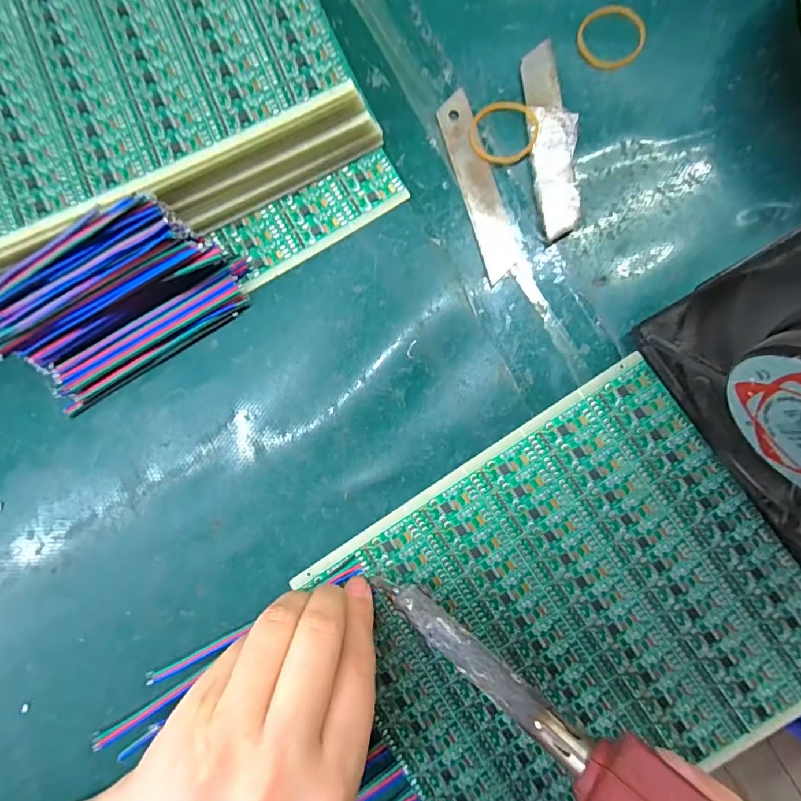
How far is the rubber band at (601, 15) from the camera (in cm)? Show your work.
Endpoints: (575, 37), (646, 37)
Actual size: about 3.5 cm
Apparent size = 646 - 575 = 71 px
Focal length: about 460 px
Distance = focal length * actual size / apparent size = 460 * 3.5 / 71 = 22.7 cm
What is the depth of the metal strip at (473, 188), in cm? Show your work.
Endpoints: (450, 96), (508, 273)
Actual size: about 9.2 cm
Apparent size = sqrt((508 - 450)^2 + (273 - 96)^2) = 186 px
Distance = focal length * actual size / apparent size = 460 * 9.2 / 186 = 22.8 cm
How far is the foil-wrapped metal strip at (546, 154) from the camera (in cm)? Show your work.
Endpoints: (542, 41), (564, 236)
Actual size: about 9.6 cm
Apparent size = sqrt((564 - 542)^2 + (236 - 41)^2) = 196 px
Distance = focal length * actual size / apparent size = 460 * 9.6 / 196 = 22.5 cm
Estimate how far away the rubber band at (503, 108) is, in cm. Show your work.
Endpoints: (469, 133), (538, 133)
Actual size: about 3.4 cm
Apparent size = 538 - 469 = 69 px
Distance = focal length * actual size / apparent size = 460 * 3.4 / 69 = 22.7 cm
